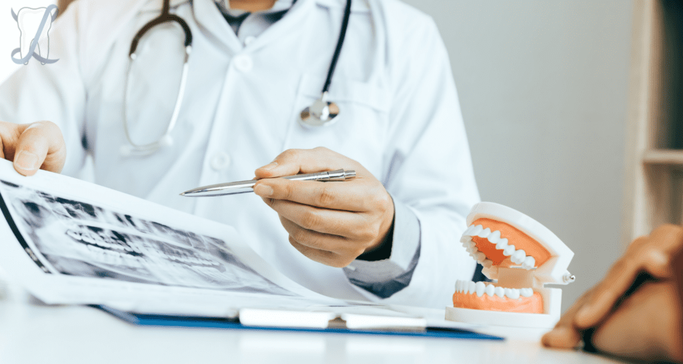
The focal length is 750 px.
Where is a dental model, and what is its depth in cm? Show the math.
Location: (511, 271)
Opposite edges: (506, 206), (514, 325)
Size in pixels = √((514 − 506)² + (325 − 206)²) = 119 px
Physical size ≈ 8.9 cm
Distance from the camera = focal length × physical size / size in pixels = 750 × 8.9 / 119 = 56.1 cm
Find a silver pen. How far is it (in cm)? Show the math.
Location: (251, 183)
Opposite edges: (180, 194), (355, 172)
Size in pixels = √((355 − 180)² + (194 − 172)²) = 176 px
Physical size ≈ 13.6 cm
Distance from the camera = focal length × physical size / size in pixels = 750 × 13.6 / 176 = 58.0 cm
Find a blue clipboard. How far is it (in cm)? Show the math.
Location: (239, 326)
Opposite edges: (95, 305), (502, 339)
Size in pixels = √((502 − 95)² + (339 − 305)²) = 408 px
Physical size ≈ 24.9 cm
Distance from the camera = focal length × physical size / size in pixels = 750 × 24.9 / 408 = 45.8 cm
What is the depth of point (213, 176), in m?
0.878
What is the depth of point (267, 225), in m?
0.875
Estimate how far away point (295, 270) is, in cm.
87.2
